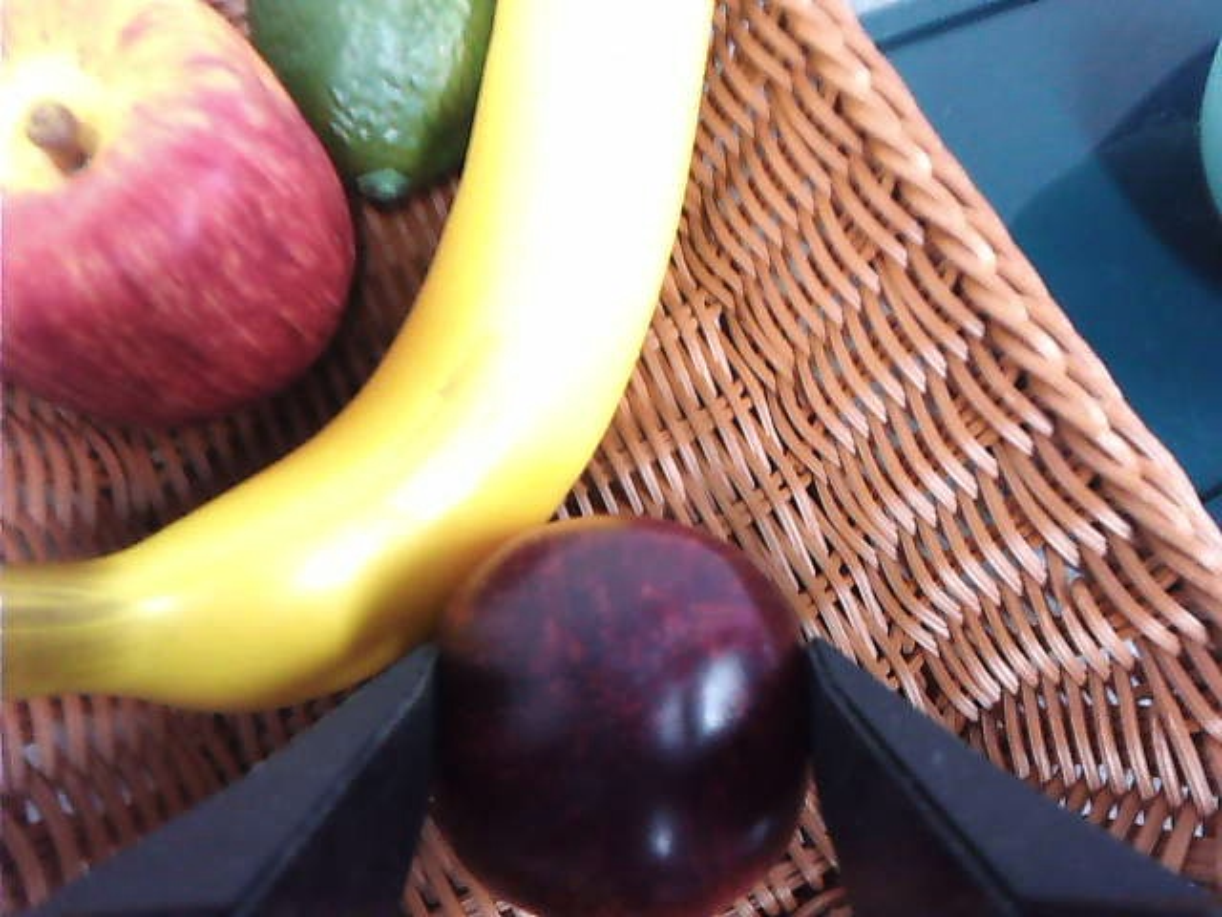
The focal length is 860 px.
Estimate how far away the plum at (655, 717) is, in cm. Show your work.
Physical span: about 4.8 cm
Edges: (436, 717), (806, 717)
Apparent span = 806 - 436 = 370 px
Distance = focal length * physical span / apparent span = 860 * 4.8 / 370 = 11.2 cm
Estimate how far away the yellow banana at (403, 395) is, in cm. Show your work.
Physical span: about 14.4 cm
Edges: (139, 698), (708, 48)
Apparent span = sqrt((708 - 139)^2 + (698 - 48)^2) = 864 px
Distance = focal length * physical span / apparent span = 860 * 14.4 / 864 = 14.3 cm
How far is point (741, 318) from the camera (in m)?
0.197
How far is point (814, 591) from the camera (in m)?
0.186
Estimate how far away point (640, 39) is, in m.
0.151
